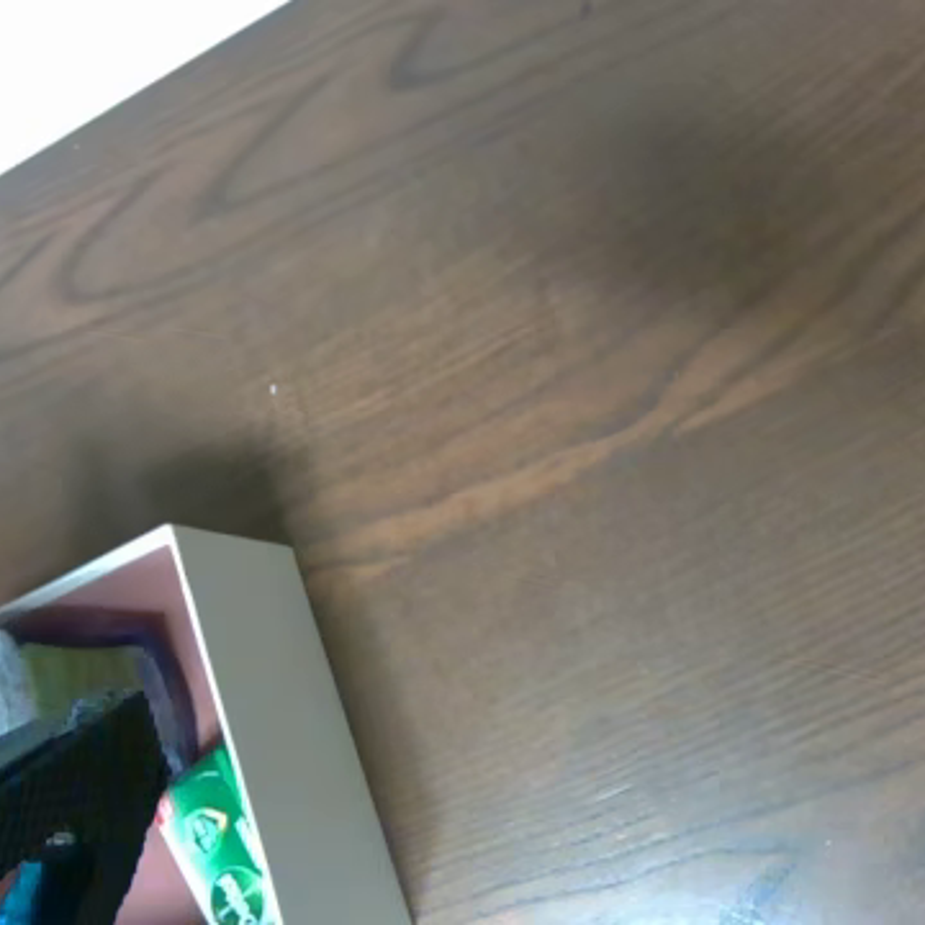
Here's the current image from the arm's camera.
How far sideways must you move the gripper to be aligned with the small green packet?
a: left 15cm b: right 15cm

a

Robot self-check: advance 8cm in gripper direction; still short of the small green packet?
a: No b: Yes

b

